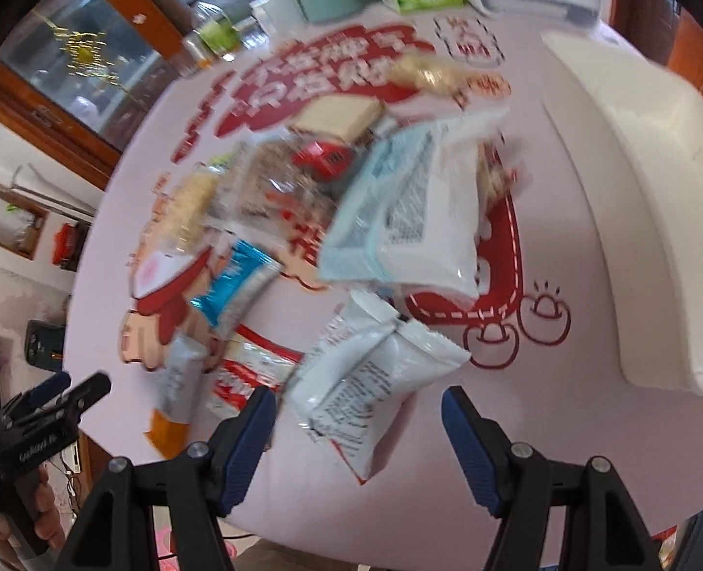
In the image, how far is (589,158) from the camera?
17.9cm

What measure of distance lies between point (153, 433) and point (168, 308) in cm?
12.9

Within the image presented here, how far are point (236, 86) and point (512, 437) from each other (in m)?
0.581

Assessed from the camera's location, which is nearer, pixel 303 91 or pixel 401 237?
pixel 401 237

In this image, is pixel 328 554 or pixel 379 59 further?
pixel 379 59

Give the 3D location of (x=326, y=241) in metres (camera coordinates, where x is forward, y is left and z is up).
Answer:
(0.210, 0.018, 0.031)

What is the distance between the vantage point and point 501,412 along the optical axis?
15.8 centimetres

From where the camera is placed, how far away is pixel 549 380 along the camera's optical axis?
0.504 feet

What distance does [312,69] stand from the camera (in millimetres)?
338

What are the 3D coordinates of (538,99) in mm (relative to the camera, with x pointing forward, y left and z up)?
(221, -192, 201)

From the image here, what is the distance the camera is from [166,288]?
11.00 inches

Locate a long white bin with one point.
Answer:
(649, 196)

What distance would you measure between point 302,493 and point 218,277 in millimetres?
181

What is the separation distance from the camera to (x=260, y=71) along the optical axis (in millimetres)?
388

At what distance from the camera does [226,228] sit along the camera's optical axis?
0.819 feet

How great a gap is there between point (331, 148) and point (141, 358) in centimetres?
28.8

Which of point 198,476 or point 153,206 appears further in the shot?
point 153,206

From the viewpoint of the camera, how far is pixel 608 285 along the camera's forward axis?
156 mm

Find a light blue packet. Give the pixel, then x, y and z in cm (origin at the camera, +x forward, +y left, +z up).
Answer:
(381, 211), at (16.8, -1.7, 4.3)
